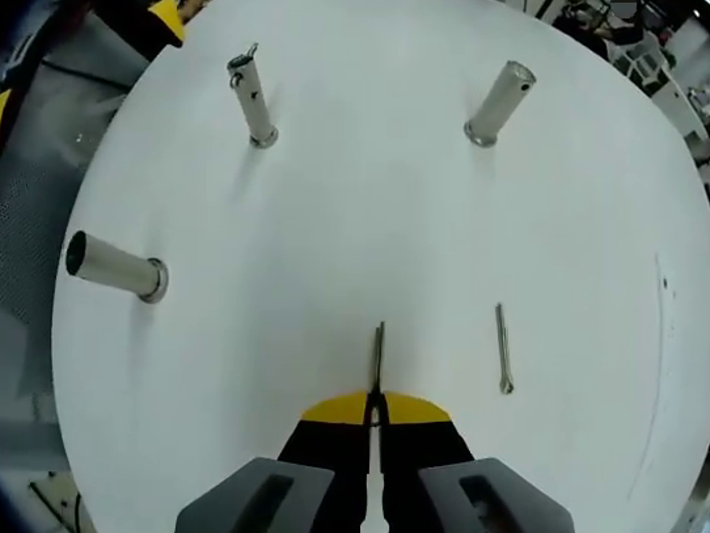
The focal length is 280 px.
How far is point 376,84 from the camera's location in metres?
0.175

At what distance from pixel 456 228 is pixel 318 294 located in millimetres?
84

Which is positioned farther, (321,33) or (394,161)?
(321,33)

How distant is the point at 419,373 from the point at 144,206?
0.653 feet

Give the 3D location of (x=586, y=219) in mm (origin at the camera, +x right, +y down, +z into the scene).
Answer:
(181, -38, 160)

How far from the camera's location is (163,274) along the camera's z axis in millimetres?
133

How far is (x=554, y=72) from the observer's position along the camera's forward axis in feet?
0.690

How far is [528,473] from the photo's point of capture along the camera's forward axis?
11.6 centimetres

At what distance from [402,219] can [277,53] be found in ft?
0.619

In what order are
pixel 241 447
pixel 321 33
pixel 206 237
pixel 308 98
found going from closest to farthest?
1. pixel 241 447
2. pixel 206 237
3. pixel 308 98
4. pixel 321 33

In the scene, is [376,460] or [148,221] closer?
[376,460]

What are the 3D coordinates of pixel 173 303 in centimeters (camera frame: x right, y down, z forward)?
(-10.3, 2.0, 13.2)

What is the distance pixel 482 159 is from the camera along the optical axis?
6.44 inches

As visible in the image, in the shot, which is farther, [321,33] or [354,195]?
[321,33]

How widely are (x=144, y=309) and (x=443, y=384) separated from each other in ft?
0.575

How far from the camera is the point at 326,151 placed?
0.158 metres

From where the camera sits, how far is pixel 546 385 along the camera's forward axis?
0.131m

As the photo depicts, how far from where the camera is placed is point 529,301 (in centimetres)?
14.3

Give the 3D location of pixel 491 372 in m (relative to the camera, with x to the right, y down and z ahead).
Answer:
(0.075, 0.058, 0.133)

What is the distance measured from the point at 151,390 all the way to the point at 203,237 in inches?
3.86

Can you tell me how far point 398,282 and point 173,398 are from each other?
144mm

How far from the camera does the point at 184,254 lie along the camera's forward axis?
5.47 inches

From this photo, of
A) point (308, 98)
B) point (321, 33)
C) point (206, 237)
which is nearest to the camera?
point (206, 237)
